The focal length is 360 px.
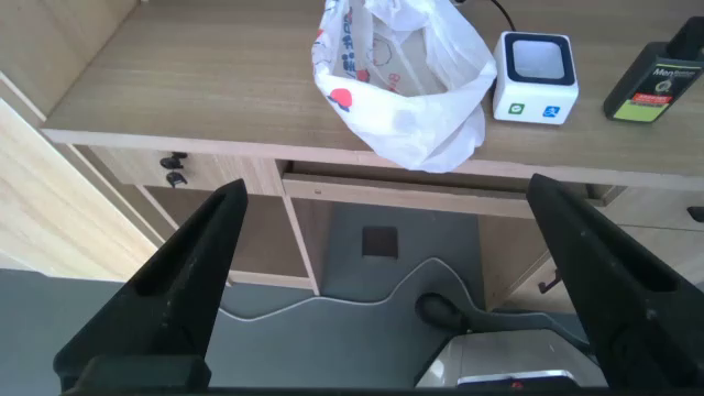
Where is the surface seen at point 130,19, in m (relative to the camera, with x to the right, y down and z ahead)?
(-0.395, -0.332, 0.633)

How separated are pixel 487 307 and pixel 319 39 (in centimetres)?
88.8

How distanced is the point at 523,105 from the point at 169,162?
1.627 feet

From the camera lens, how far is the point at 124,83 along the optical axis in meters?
0.542

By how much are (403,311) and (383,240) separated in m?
0.238

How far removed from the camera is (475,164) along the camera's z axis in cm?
46.9

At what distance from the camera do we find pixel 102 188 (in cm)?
62.5

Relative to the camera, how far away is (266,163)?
534 mm

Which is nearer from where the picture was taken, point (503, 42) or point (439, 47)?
point (503, 42)

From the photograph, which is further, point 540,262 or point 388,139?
point 540,262

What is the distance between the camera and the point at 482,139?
0.467 meters

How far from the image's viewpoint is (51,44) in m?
0.503

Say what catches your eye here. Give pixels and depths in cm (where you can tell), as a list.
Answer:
- white plastic shopping bag [402,76]: 54.7 cm
- white barcode scanner [537,75]: 46.5 cm
- black cap [689,40]

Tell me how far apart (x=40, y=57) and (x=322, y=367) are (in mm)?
883

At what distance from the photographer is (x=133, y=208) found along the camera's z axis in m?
0.699

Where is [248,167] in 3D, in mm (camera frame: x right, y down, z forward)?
(-159, -58, 547)

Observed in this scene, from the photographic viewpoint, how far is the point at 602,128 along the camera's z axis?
49.5 cm

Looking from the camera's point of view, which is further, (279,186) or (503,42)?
(279,186)
